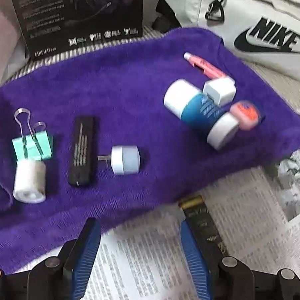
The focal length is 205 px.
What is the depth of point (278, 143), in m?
0.165
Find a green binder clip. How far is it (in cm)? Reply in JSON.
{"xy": [32, 144], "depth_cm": 18.3}
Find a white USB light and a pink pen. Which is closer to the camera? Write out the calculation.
White USB light: pixel (124, 160), depth ~ 16.7 cm
Pink pen: pixel (205, 66), depth ~ 24.8 cm
Comparison: 16.7 < 24.8
Closer to the camera: white USB light
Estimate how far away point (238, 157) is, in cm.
15.4
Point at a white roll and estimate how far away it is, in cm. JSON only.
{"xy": [30, 180], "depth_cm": 15.4}
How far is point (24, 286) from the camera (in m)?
0.066
